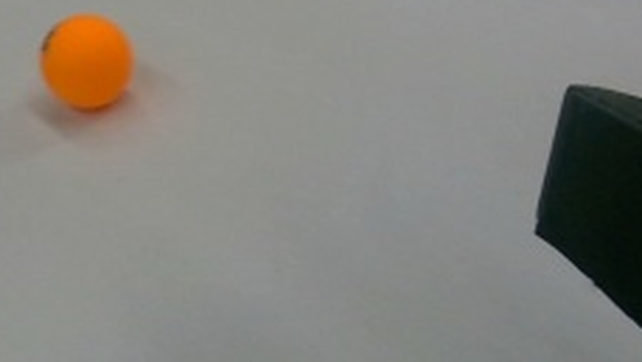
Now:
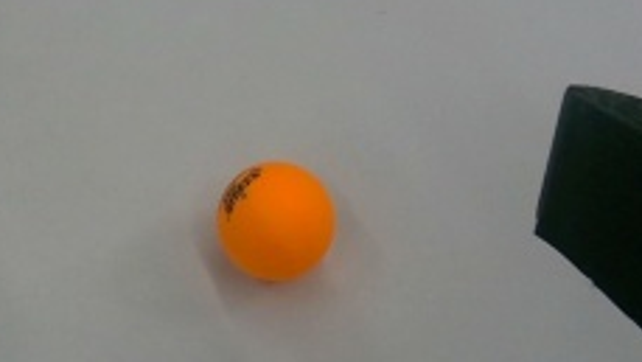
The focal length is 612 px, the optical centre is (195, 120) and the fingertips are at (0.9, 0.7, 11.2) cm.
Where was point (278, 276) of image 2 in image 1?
[96, 100]
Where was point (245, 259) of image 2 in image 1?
[65, 90]
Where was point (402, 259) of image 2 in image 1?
[195, 85]
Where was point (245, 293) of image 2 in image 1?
[77, 127]
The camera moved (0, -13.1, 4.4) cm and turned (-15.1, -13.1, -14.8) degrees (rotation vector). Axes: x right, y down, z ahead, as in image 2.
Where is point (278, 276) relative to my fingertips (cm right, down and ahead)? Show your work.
Match in image 1: (96, 100)
Lens distortion: small
Without the rotation = (96, 100) rotated by (15.1, 13.1, 14.8) degrees = (265, -72)
Shift in y = -72 - 276 = -348 px
Pixels from centre = -72 - 120 = -192 px
Depth = (focal length × move down - pixels from centre × move ahead) / shift = (612 × (-13.1) - (-192) × 4.4) / (-348) = (-8017.2 - (-844.8)) / (-348) = -7172.4 / (-348) = 20.6 cm
Right of the camera = (x - centre x) × depth / focal length = (278 - 195) × 20.6 / 612 = 2.8 cm
Down from the camera = (y - centre y) × depth / focal length = (276 - 120) × 20.6 / 612 = 5.3 cm
From the fingertips = (right, down, depth) - fingertips = (2.8, 5.3, 20.6) - (0.9, 0.7, 11.2) = (1.9, 4.6, 9.4) cm
Is that point where the fingertips would close? no
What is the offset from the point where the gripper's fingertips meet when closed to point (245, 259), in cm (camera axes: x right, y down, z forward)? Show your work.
Match in image 1: (65, 90)
Lens distortion: small
Without the rotation = (65, 90) rotated by (15.1, 13.1, 14.8) degrees = (237, -90)
Shift in y = -90 - 259 = -349 px
Pixels from centre = -90 - 120 = -210 px
Depth = (focal length × move down - pixels from centre × move ahead) / shift = (612 × (-13.1) - (-210) × 4.4) / (-349) = (-8017.2 - (-924)) / (-349) = -7093.2 / (-349) = 20.3 cm
Right of the camera = (x - centre x) × depth / focal length = (245 - 195) × 20.3 / 612 = 1.7 cm
Down from the camera = (y - centre y) × depth / focal length = (259 - 120) × 20.3 / 612 = 4.6 cm
From the fingertips = (right, down, depth) - fingertips = (1.7, 4.6, 20.3) - (0.9, 0.7, 11.2) = (0.8, 3.9, 9.1) cm
Is that point where the fingertips would close? no
